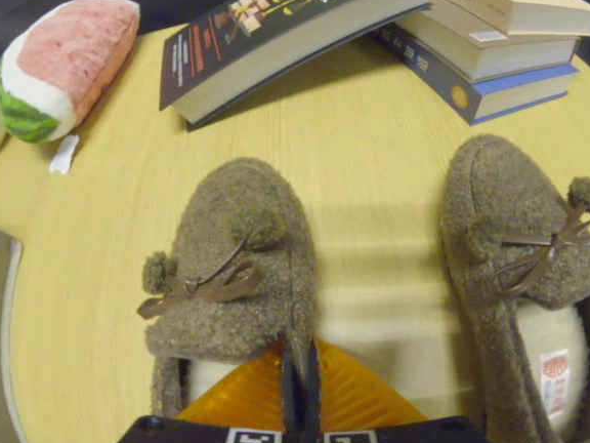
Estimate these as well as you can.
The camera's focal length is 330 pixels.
Which is closer to the camera if you compare the surface at x=97, y=242 and the surface at x=512, y=269? Answer in a sentence.
=> The surface at x=512, y=269 is closer.
How far from the camera would you say the surface at x=65, y=255 is? [inches] Round it. Tell me briefly.
=> Approximately 9 in.
Checking: how far is the surface at x=525, y=15 from my camera right now? [inches] Round it. Tell me briefly.
=> Approximately 7 in.
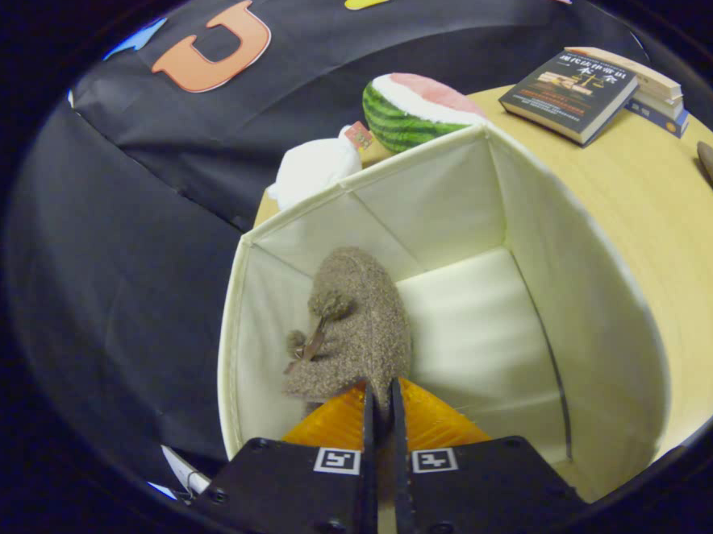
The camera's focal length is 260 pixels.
Which is closer to the camera if you compare the surface at x=185, y=312 and the surface at x=531, y=337? Answer in a sentence.
=> The surface at x=531, y=337 is closer.
How far from the camera would you say the surface at x=436, y=312 is? [inches] Round it. Tell me briefly.
=> Approximately 9 in.
Checking: how far is the surface at x=220, y=156 from my camera right now? [inches] Round it. Tell me briefly.
=> Approximately 24 in.
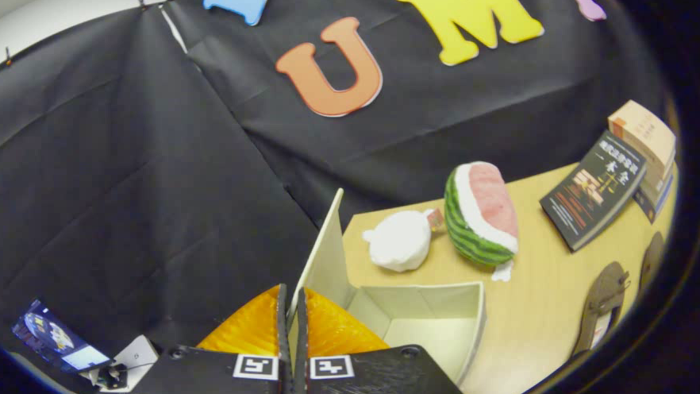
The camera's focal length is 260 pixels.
Which is closer to the camera if you compare the surface at x=428, y=277 and the surface at x=410, y=75? Answer in a sentence.
=> The surface at x=428, y=277 is closer.
How far from the camera would you say the surface at x=94, y=124 is? [inches] Round it. Tell me briefly.
=> Approximately 19 in.
Checking: how far is the surface at x=157, y=316 from my camera right now? [inches] Round it. Tell me briefly.
=> Approximately 26 in.
